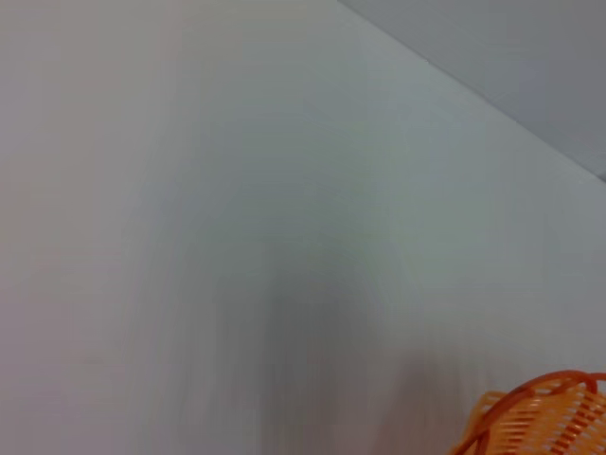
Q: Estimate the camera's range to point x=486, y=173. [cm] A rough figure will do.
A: ~38 centimetres
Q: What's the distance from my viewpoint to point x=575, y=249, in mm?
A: ~419 millimetres
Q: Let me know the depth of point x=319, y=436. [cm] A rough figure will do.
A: ~22 centimetres
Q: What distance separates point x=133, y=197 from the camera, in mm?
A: ~205 millimetres
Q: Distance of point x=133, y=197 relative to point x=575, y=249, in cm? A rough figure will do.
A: ~34 centimetres
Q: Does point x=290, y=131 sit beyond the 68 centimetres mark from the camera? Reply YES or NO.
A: NO
